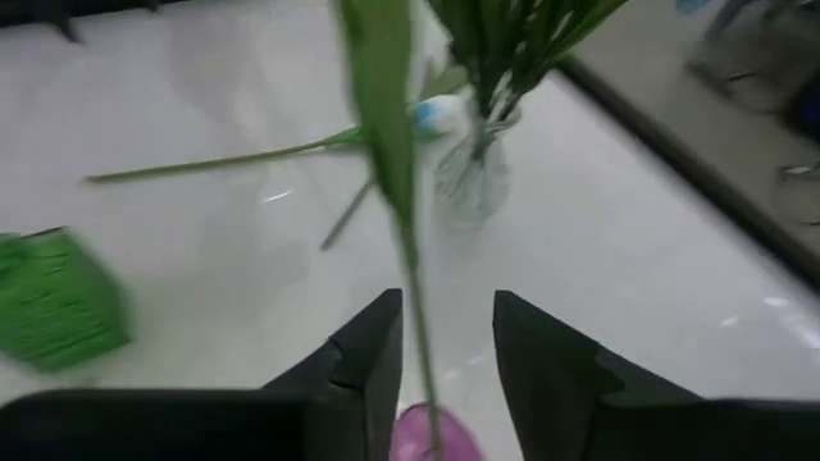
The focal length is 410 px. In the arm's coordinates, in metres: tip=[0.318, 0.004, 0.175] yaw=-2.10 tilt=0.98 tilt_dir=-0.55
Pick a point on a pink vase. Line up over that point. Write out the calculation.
Pink vase: at (411, 429)
Spot straight below the gripper: (429, 405)
Error right in the image ≈ -0.009 m
Error up in the image ≈ -0.011 m
Image right, in the arm's axes = (cos(yaw), sin(yaw)) = (cos(-2.10), sin(-2.10)) = (-0.505, -0.863)
Image up, in the arm's axes = (-sin(yaw), cos(yaw)) = (0.863, -0.505)
Move = error right × image right + error up × image up = -0.009 × (-0.505, -0.863) + (-0.011) × (0.863, -0.505) = (-0.005, 0.013) m
Target = tip + move = (0.318, 0.004) + (-0.005, 0.013) = (0.313, 0.017) m
Distance to move = √((-0.005)² + 0.013²) = 0.014 m
Lined up already (within 0.02 m)? 0.014 < 0.02, so yes
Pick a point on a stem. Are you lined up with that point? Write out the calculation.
Stem: at (192, 167)
Spot straight below the gripper: (429, 405)
Error right in the image ≈ -0.202 m
Error up in the image ≈ 0.210 m
Image right, in the arm's axes = (cos(yaw), sin(yaw)) = (cos(-2.10), sin(-2.10)) = (-0.505, -0.863)
Image up, in the arm's axes = (-sin(yaw), cos(yaw)) = (0.863, -0.505)
Move = error right × image right + error up × image up = -0.202 × (-0.505, -0.863) + 0.210 × (0.863, -0.505) = (0.283, 0.068) m
Target = tip + move = (0.318, 0.004) + (0.283, 0.068) = (0.601, 0.072) m
Distance to move = √(0.283² + 0.068²) = 0.291 m
Lined up (within 0.02 m)? 0.291 ≥ 0.02, so no
